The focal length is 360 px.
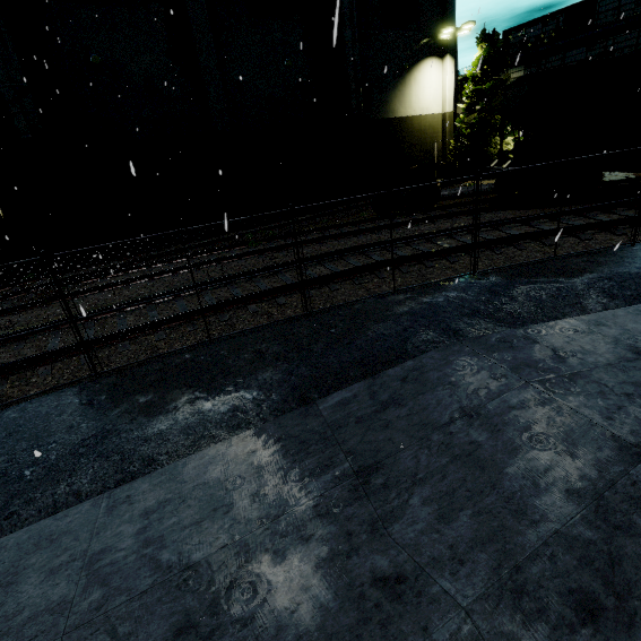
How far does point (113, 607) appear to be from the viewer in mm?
2463

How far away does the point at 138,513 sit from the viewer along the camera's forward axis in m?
3.17

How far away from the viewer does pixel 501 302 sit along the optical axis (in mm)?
7088

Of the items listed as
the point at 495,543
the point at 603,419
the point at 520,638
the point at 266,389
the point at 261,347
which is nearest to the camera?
the point at 520,638

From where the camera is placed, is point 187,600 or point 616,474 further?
point 616,474

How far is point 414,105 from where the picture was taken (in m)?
27.6

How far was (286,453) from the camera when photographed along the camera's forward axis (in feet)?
11.9

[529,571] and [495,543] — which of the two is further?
[495,543]

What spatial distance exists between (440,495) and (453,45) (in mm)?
34654

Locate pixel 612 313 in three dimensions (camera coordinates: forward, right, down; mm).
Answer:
(5467, 4252, -90)

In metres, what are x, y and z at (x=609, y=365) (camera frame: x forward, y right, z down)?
(4.32, 3.34, 0.53)

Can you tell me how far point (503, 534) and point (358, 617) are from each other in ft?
3.90

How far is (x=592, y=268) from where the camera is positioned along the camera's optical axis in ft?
25.3

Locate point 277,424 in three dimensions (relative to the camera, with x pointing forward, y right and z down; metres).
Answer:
(4.08, -0.50, 1.19)

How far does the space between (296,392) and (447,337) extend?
269cm

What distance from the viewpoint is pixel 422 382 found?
176 inches

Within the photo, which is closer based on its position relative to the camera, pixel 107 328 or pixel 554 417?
pixel 554 417

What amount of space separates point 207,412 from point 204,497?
63.6 inches

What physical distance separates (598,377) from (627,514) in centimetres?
189

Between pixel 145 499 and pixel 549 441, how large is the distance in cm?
378

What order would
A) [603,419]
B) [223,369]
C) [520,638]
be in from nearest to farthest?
1. [520,638]
2. [603,419]
3. [223,369]

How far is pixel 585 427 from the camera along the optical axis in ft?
11.4

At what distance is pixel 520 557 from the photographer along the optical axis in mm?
2482
